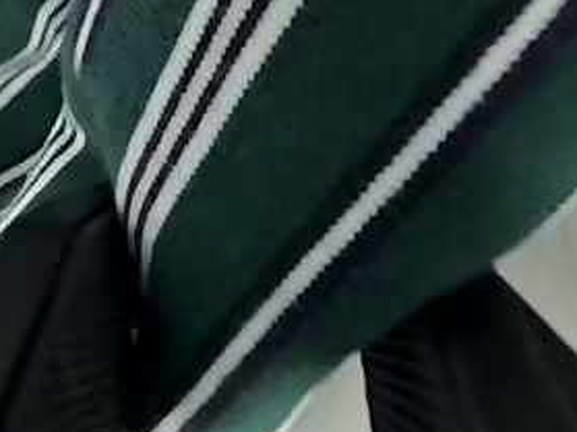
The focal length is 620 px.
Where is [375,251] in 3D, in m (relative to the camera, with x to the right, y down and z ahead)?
(0.009, 0.003, 0.063)

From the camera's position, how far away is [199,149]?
0.073 meters

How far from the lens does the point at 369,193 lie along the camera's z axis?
6.2 cm

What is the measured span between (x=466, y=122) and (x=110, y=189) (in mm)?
48

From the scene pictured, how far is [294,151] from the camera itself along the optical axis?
6.5cm

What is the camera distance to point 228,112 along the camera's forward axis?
70 mm

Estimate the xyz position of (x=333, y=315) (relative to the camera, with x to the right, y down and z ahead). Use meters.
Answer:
(0.005, 0.010, 0.066)

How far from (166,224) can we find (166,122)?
13 mm

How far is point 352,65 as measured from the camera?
0.062m

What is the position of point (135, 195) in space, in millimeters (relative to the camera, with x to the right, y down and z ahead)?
(-20, -3, 79)

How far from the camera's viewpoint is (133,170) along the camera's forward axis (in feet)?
0.261

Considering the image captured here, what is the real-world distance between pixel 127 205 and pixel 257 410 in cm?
3.0

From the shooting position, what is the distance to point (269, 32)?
0.067 meters

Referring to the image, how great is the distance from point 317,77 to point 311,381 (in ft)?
0.111

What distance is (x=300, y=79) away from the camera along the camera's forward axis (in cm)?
6.5

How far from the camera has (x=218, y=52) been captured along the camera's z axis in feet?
0.232

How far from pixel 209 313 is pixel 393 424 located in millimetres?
23

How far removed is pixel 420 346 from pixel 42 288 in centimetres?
3.7
